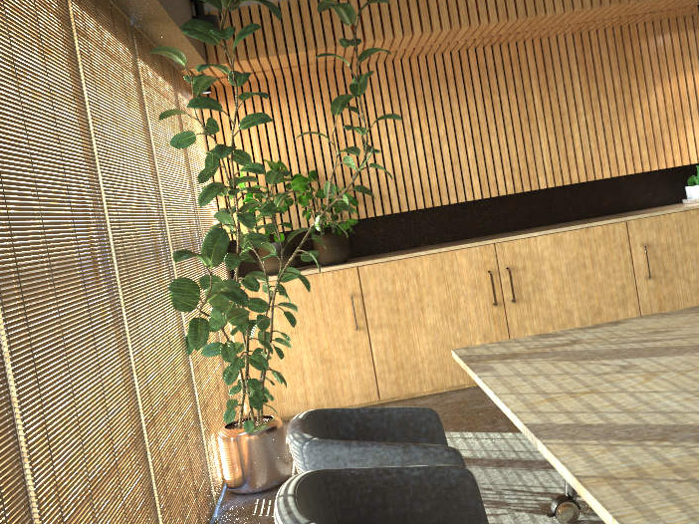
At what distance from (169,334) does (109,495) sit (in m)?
1.73

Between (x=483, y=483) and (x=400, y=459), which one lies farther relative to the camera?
(x=483, y=483)

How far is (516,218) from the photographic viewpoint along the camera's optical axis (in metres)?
8.61

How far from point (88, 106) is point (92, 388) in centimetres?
136

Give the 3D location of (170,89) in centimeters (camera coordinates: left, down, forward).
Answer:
(132, -128, 659)

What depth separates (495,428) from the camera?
638 centimetres

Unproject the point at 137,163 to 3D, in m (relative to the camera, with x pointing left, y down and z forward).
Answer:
(1.17, -0.54, 4.95)

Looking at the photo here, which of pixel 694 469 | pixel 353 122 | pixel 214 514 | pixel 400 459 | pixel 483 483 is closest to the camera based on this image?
pixel 694 469

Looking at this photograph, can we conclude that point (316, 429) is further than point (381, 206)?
No

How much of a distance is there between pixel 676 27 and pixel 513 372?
19.3ft

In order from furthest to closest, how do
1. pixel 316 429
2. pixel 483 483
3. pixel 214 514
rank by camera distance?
1. pixel 214 514
2. pixel 483 483
3. pixel 316 429

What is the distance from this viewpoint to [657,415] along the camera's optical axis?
2745mm

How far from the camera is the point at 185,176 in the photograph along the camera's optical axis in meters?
6.62

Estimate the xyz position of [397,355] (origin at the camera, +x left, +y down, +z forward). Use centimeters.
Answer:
(-43, 82, 783)

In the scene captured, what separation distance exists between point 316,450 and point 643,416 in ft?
3.79

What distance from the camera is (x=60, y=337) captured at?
122 inches

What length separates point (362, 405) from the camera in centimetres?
787

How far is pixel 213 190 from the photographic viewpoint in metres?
5.29

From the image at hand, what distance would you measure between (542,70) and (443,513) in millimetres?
6248

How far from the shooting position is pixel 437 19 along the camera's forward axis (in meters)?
7.16

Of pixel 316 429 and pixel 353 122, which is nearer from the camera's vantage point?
pixel 316 429

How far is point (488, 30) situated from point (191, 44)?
104 inches

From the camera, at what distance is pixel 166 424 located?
4.57 metres
